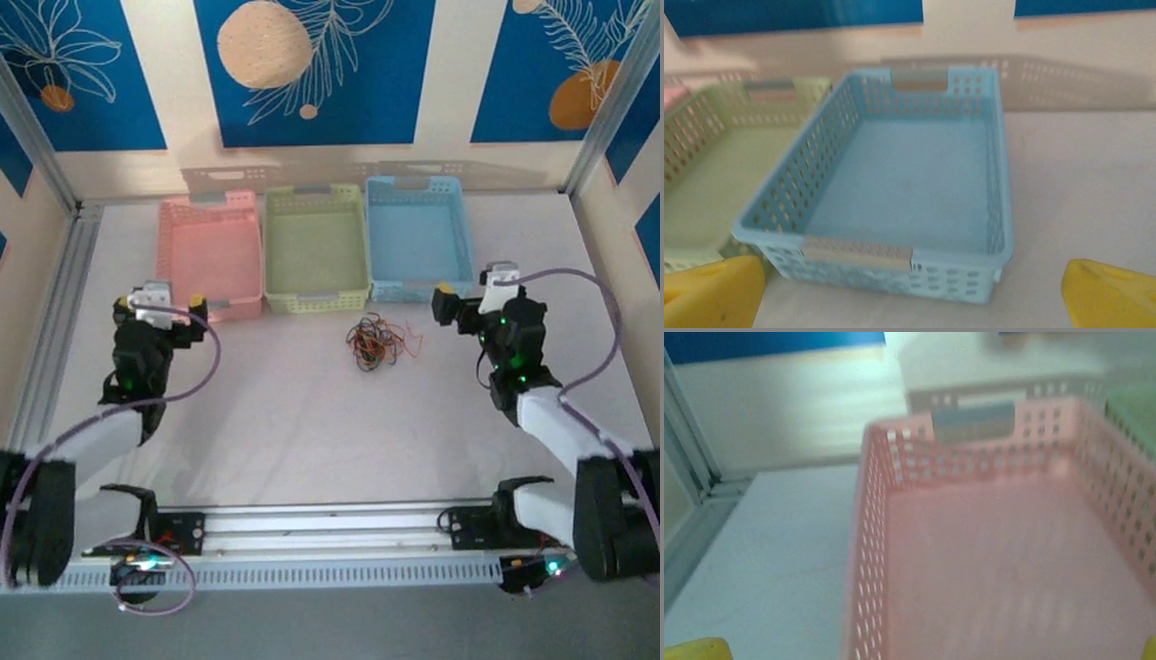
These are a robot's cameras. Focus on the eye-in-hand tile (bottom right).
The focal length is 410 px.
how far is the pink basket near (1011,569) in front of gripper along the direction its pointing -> 20.4 cm or so.
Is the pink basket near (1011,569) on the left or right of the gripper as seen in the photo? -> I'd say right.
